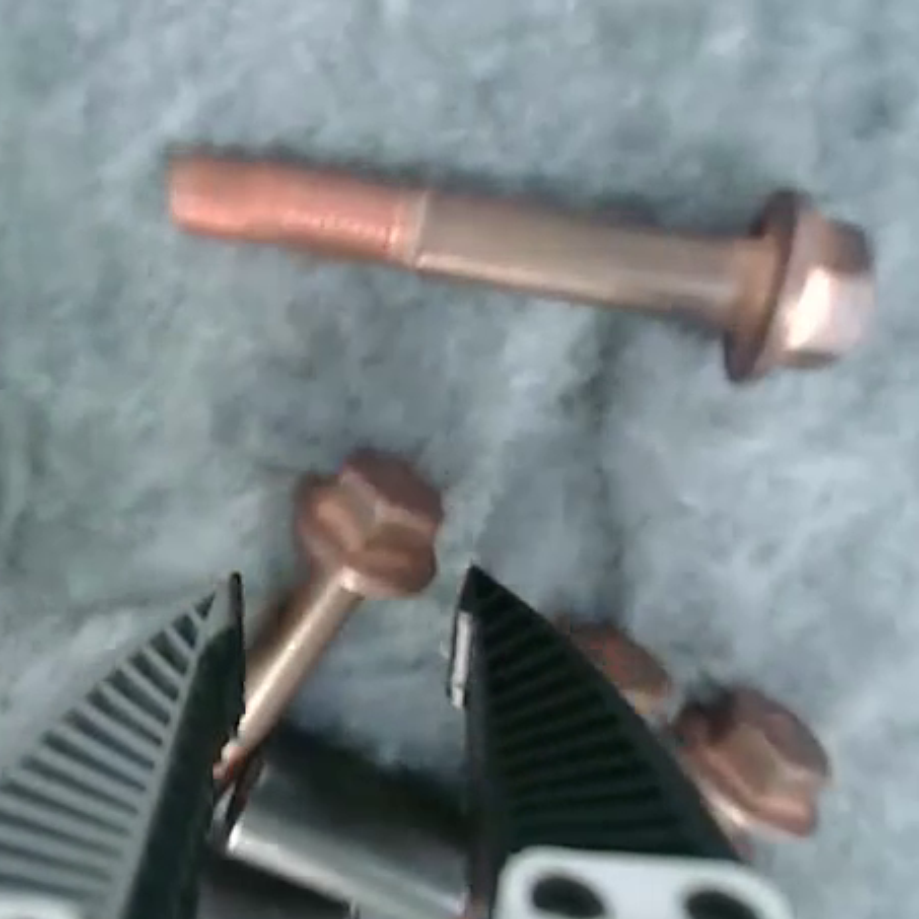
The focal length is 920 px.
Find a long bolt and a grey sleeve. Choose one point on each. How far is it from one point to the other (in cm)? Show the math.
Long bolt: at (506, 244), depth ~ 10.8 cm
Grey sleeve: at (331, 832), depth ~ 13.6 cm
Offset in the image plane ~ 8.2 cm
Depth offset = 13.6 - 10.8 = 2.8 cm
Straight-line distance = sqrt(offset in the image plane**2 + depth offset**2) = sqrt(8.2**2 + 2.8**2) = 8.7 cm
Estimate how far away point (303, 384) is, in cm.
12.5
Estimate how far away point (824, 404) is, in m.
0.117
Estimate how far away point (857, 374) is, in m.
0.116
